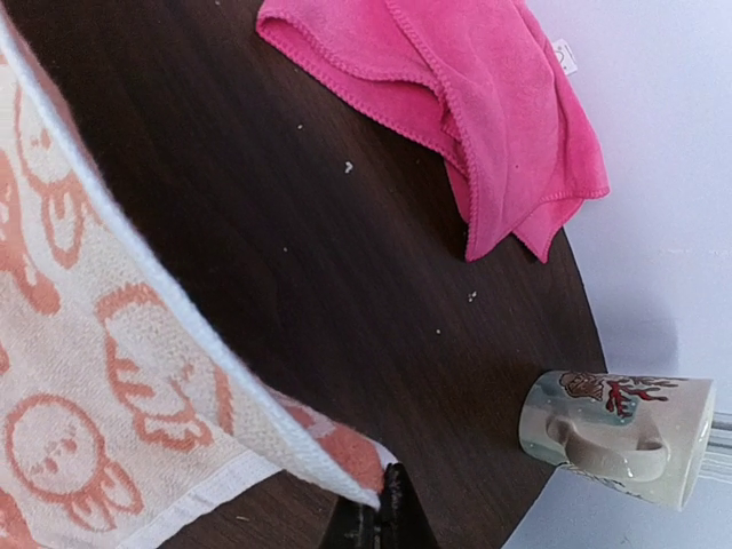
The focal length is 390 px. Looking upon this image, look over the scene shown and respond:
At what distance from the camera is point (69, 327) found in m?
0.112

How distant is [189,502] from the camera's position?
0.444 feet

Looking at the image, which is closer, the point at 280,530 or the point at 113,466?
the point at 113,466

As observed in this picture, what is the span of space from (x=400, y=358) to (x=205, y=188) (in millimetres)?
133

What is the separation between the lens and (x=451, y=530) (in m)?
0.234

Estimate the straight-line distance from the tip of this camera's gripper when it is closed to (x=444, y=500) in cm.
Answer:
17.6

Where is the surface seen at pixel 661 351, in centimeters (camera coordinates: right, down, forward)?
(27.9, 7.6, 29.6)

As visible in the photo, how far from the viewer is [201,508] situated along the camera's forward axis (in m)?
0.140

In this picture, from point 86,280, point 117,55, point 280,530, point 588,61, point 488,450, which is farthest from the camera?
point 488,450

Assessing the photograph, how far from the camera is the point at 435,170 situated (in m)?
0.224

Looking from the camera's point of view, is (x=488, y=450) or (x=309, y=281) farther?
(x=488, y=450)

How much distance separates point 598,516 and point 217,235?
420 millimetres

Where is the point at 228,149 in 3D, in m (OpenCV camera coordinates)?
(-0.064, -0.055, 0.159)

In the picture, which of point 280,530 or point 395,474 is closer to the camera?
point 395,474

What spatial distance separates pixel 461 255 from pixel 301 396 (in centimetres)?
12.7

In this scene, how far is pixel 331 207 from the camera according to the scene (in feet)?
0.614

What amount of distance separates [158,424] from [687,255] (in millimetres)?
351

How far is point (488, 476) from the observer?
255 millimetres

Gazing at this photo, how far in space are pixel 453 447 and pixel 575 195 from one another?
0.197m

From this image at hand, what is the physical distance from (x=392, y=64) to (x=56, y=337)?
199 millimetres

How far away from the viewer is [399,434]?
20.8 centimetres

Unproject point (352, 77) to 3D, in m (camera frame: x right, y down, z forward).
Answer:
(-0.010, -0.102, 0.186)

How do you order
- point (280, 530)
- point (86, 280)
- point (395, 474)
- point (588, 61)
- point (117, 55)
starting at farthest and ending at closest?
1. point (588, 61)
2. point (280, 530)
3. point (117, 55)
4. point (86, 280)
5. point (395, 474)

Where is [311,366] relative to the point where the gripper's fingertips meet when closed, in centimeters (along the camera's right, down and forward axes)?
(-3.0, -1.0, 8.8)

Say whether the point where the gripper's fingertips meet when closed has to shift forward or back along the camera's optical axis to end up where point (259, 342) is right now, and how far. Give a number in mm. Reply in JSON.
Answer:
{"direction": "forward", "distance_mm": 74}

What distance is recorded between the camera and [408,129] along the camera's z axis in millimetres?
199

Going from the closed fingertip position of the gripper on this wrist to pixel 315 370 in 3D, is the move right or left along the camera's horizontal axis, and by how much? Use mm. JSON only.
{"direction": "left", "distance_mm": 29}
